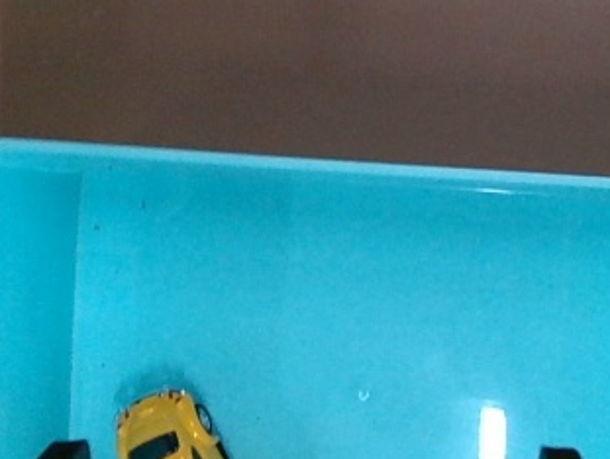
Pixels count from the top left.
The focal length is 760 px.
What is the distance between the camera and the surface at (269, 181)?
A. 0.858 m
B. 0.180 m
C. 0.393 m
C
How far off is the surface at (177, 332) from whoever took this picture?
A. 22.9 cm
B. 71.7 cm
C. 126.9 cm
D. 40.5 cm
D
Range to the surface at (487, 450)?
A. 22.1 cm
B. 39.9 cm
B
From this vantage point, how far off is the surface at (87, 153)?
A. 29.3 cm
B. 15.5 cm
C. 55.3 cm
A
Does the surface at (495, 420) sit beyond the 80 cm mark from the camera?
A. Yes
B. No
B
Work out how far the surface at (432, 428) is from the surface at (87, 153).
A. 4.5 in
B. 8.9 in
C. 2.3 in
B
